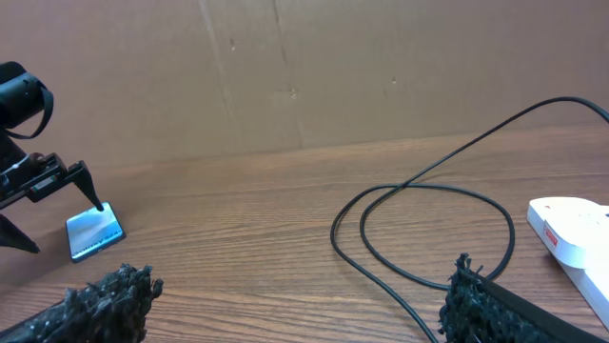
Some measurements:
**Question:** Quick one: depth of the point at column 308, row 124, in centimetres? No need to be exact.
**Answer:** ~63 centimetres

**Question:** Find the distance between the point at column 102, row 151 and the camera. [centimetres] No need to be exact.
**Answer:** ~78 centimetres

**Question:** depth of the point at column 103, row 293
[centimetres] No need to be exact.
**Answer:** ~7 centimetres

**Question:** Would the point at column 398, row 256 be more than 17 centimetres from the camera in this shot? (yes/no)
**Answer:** Yes

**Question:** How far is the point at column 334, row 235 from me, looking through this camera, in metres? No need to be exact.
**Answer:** ~0.39 metres

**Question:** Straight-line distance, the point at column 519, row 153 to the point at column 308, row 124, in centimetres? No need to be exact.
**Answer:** ~36 centimetres

